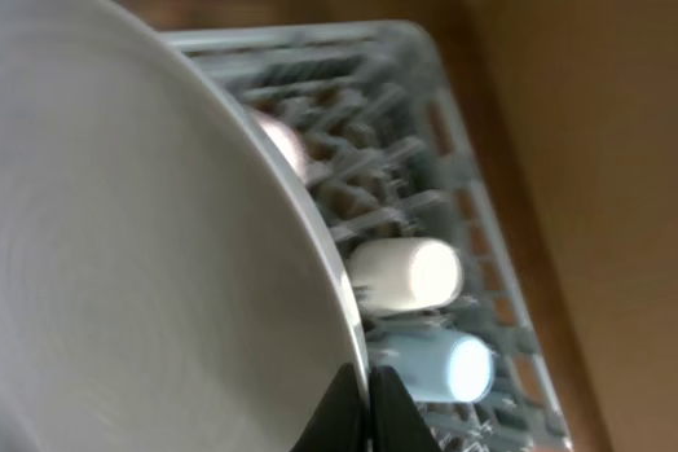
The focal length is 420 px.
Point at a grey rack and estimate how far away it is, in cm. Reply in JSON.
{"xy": [346, 78], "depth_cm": 43.6}
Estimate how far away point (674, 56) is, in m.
0.473
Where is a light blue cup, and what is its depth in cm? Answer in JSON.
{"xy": [440, 360], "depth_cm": 37.7}
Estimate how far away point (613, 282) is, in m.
0.577
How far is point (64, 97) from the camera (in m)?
0.103
